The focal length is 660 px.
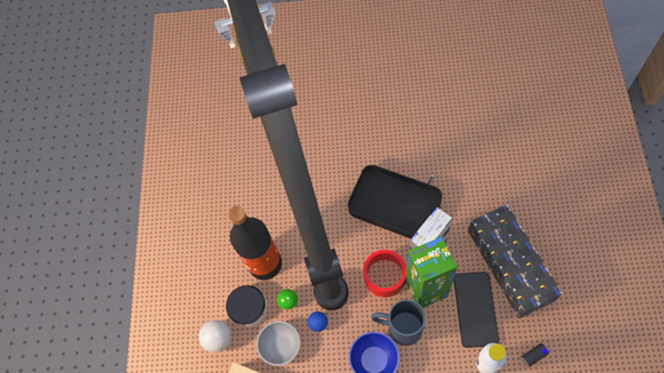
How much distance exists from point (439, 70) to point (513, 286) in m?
0.578

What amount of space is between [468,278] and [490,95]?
18.29 inches

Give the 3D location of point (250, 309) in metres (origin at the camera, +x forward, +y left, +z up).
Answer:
(1.383, 0.172, -0.259)

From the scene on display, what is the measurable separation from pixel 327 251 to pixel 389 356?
319mm

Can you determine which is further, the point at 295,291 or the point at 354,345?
the point at 295,291

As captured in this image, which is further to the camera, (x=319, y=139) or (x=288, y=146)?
(x=319, y=139)

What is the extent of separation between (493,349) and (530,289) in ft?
0.575

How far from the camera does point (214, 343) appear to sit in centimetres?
133.5

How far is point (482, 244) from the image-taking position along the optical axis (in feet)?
4.562

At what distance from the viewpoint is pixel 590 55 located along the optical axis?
1.609 meters

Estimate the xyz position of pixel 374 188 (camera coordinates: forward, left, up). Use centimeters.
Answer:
(150.8, -9.7, -0.4)

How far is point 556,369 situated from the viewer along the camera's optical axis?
1319 millimetres

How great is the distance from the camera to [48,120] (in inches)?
106.34

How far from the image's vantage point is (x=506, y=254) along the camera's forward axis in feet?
4.453

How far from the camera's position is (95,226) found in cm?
249.0

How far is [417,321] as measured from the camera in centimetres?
137.6
